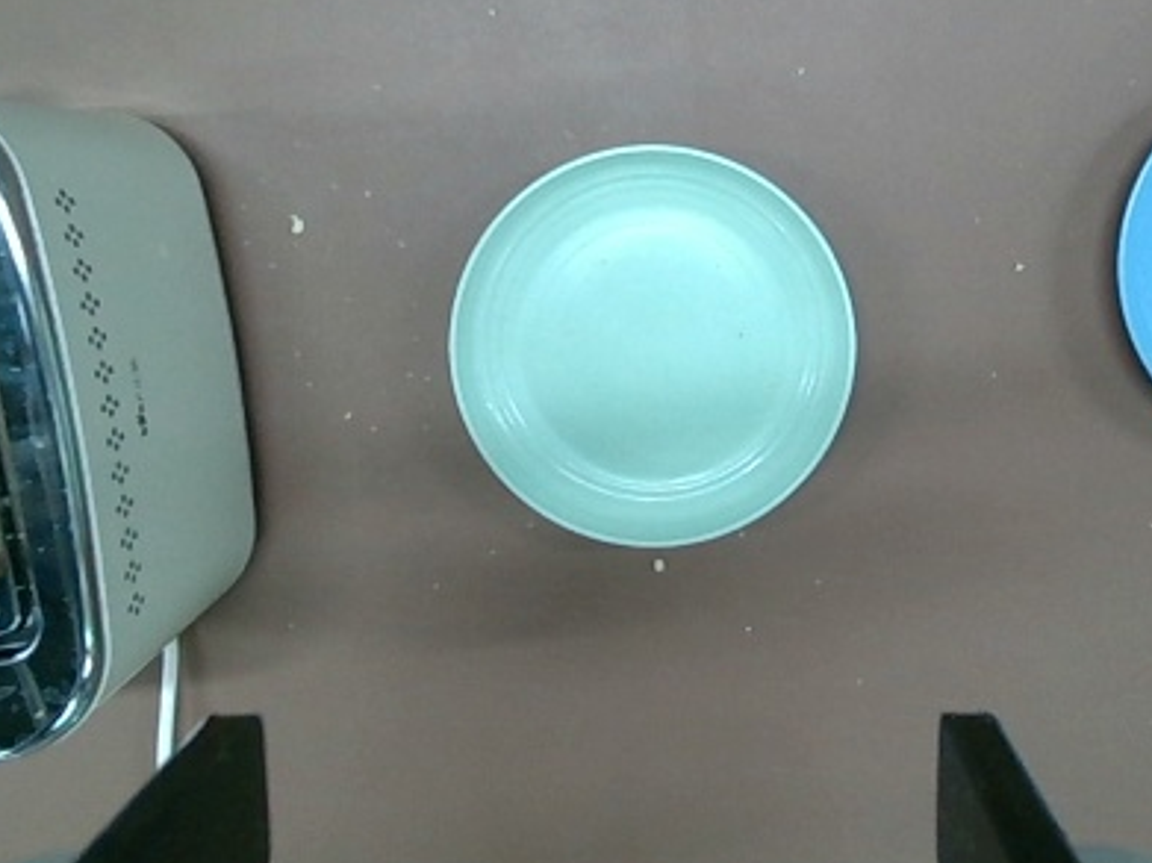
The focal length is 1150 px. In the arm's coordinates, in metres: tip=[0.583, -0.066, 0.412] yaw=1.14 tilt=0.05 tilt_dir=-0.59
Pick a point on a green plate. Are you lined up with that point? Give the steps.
Green plate: at (652, 351)
Where the gripper would land: (664, 320)
Gap right in the picture ≈ -0.007 m
Gap up in the picture ≈ -0.016 m
Picture right, in the arm's axes = (cos(yaw), sin(yaw)) = (cos(1.14), sin(1.14)) = (0.418, 0.909)
Picture up, in the arm's axes = (-sin(yaw), cos(yaw)) = (-0.909, 0.418)
Move = gap right × picture right + gap up × picture up = -0.007 × (0.418, 0.909) + (-0.016) × (-0.909, 0.418) = (0.012, -0.013) m
Goal = tip + move = (0.583, -0.066) + (0.012, -0.013) = (0.595, -0.079) m
Distance to move = √(0.012² + (-0.013)²) = 0.018 m
Lined up (within 0.02 m)? 0.018 < 0.02, so yes
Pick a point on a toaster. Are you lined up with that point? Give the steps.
Toaster: at (57, 222)
Where the gripper would land: (664, 320)
Gap right in the picture ≈ -0.222 m
Gap up in the picture ≈ 0.063 m
Picture right, in the arm's axes = (cos(yaw), sin(yaw)) = (cos(1.14), sin(1.14)) = (0.418, 0.909)
Picture up, in the arm's axes = (-sin(yaw), cos(yaw)) = (-0.909, 0.418)
Move = gap right × picture right + gap up × picture up = -0.222 × (0.418, 0.909) + 0.063 × (-0.909, 0.418) = (-0.150, -0.175) m
Goal = tip + move = (0.583, -0.066) + (-0.150, -0.175) = (0.433, -0.241) m
Distance to move = √((-0.150)² + (-0.175)²) = 0.230 m
Lined up (within 0.02 m)? 0.230 ≥ 0.02, so no
